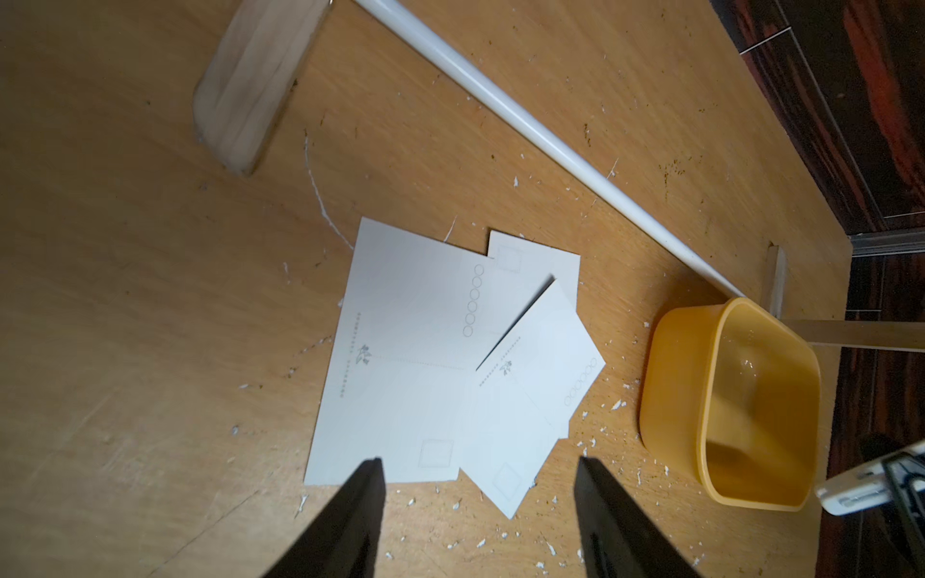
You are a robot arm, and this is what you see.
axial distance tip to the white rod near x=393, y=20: 17.6 centimetres
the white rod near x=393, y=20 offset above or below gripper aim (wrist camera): 13.6 centimetres up
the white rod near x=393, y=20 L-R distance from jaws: 4.8 centimetres left
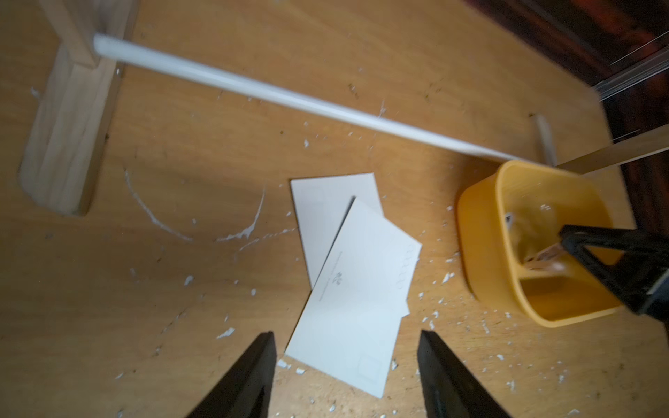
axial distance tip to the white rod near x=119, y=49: 13.6 centimetres
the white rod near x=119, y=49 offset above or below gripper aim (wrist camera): 10.9 centimetres up
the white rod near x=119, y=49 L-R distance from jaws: 16.0 centimetres left
